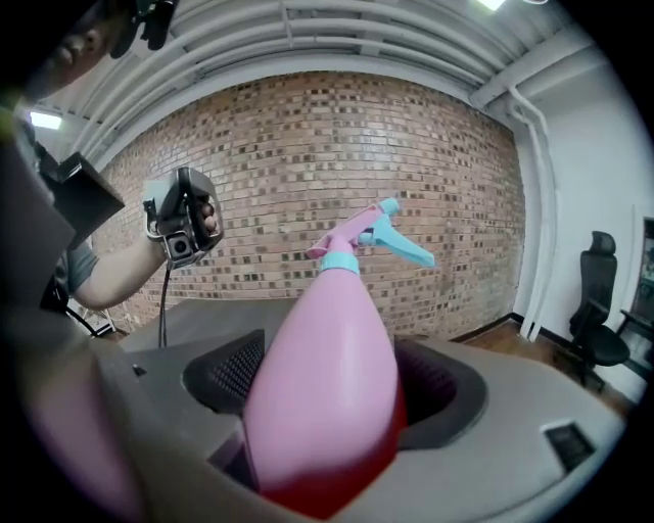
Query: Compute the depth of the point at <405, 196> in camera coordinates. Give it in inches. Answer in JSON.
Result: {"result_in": 36.2}
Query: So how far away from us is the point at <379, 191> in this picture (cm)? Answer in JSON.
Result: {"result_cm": 91.0}
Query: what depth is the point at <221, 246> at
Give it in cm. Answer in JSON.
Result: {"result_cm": 93.5}
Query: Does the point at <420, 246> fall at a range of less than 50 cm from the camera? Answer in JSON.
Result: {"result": false}
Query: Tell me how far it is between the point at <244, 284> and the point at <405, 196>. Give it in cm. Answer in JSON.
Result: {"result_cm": 124.4}
